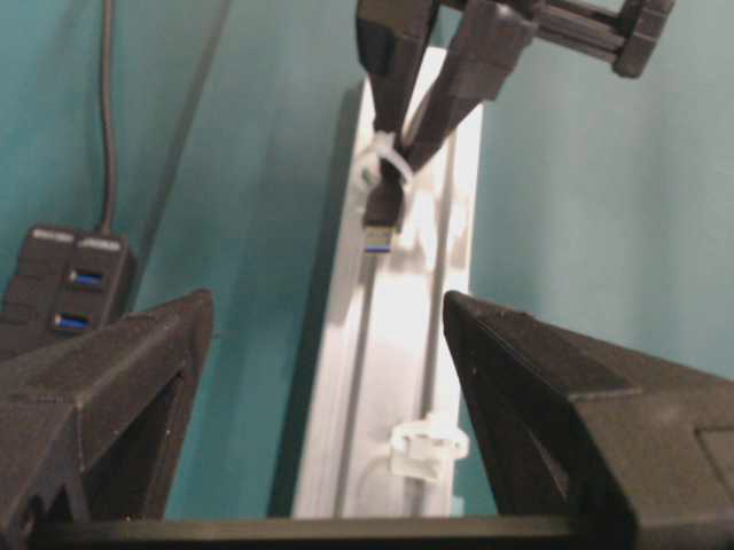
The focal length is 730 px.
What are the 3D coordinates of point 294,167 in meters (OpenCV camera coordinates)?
(-0.029, -0.051, 0.367)

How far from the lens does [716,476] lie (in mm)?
71

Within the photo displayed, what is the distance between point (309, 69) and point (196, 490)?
22.4 centimetres

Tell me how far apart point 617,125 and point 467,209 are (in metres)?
0.12

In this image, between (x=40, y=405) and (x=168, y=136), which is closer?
(x=40, y=405)

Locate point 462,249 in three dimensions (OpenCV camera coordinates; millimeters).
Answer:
(50, -10, 333)

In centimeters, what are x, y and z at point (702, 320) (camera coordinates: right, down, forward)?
(16.8, 2.4, 35.0)

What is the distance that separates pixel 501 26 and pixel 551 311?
16.0 cm

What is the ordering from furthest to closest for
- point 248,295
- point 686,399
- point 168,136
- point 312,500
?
point 168,136
point 248,295
point 312,500
point 686,399

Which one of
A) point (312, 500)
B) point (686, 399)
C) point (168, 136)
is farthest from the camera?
point (168, 136)

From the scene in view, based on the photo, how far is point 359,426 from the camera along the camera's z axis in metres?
0.29

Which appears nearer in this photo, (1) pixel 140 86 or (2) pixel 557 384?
(2) pixel 557 384

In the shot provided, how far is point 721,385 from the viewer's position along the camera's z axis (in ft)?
0.28

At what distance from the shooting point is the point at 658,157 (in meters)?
0.39

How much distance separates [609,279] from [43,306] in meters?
0.26

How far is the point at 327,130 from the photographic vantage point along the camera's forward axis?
378 millimetres

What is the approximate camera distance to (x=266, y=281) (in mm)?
339

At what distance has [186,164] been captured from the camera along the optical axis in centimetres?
36.2

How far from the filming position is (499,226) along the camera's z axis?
36.2cm

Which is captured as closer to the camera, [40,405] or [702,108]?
[40,405]

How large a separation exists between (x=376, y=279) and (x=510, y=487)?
0.20 meters

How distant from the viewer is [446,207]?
0.34 metres

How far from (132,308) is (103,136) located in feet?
0.30
